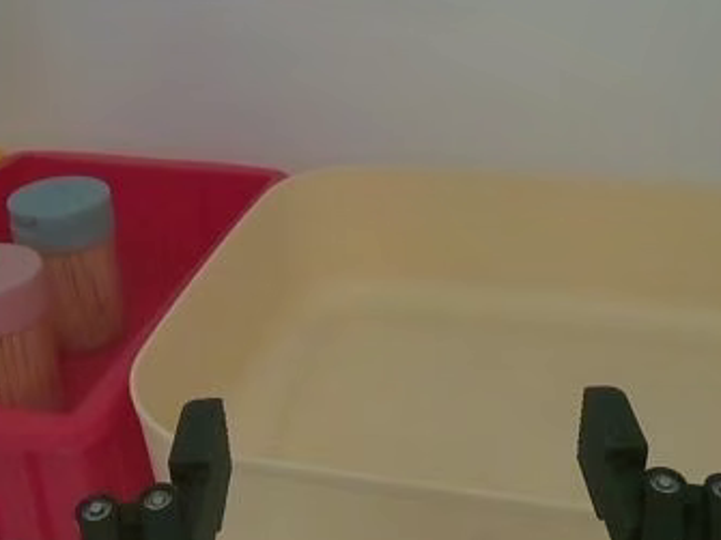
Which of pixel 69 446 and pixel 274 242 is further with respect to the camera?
pixel 274 242

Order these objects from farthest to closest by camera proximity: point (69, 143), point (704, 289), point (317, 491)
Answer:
point (69, 143), point (704, 289), point (317, 491)

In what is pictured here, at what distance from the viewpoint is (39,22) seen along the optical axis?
1.785 ft

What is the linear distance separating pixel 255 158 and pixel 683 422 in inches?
12.17

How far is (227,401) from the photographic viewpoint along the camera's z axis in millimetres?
378

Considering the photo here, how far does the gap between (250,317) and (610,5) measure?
251 millimetres

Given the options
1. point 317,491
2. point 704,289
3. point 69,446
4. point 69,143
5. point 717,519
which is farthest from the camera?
point 69,143

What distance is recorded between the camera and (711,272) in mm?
444

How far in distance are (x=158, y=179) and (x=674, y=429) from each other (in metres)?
0.306

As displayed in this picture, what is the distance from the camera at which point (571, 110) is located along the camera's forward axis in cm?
47.9

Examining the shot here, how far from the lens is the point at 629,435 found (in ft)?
0.518

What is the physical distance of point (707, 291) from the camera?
444 mm

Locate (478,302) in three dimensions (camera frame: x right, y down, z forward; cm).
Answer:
(6.6, 1.8, 47.0)

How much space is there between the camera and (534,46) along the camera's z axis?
1.534ft

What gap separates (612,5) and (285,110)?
0.206 m

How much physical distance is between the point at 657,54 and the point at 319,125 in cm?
20.4

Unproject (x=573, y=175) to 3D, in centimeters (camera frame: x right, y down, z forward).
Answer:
(12.5, -5.6, 49.4)

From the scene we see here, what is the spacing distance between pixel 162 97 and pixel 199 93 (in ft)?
0.087

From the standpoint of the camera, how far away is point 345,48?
0.501 metres

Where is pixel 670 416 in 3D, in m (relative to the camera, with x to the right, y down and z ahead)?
(0.140, 0.066, 0.384)

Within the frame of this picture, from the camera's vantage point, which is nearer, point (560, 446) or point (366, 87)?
point (560, 446)

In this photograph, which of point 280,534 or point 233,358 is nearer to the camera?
point 280,534

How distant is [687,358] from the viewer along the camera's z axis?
41.7cm
